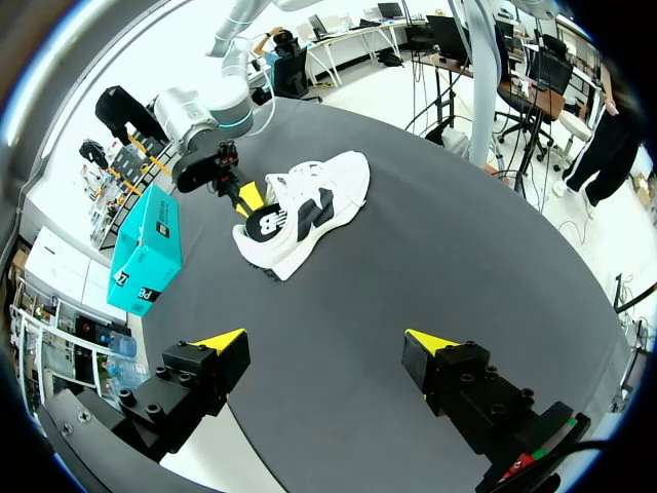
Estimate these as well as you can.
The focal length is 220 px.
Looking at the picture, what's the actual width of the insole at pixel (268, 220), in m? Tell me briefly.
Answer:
The insole at pixel (268, 220) measures 0.063 m across.
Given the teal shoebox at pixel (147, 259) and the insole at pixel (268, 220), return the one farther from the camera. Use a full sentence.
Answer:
As for the teal shoebox at pixel (147, 259) and the insole at pixel (268, 220), the farther away is the teal shoebox.
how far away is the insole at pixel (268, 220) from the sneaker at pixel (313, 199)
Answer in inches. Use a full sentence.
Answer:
A string stretched from the sneaker at pixel (313, 199) to the insole at pixel (268, 220) would measure 3.1 in.
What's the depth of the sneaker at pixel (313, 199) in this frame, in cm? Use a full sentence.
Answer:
In this image, the depth of the sneaker at pixel (313, 199) is roughly 34.2 cm.
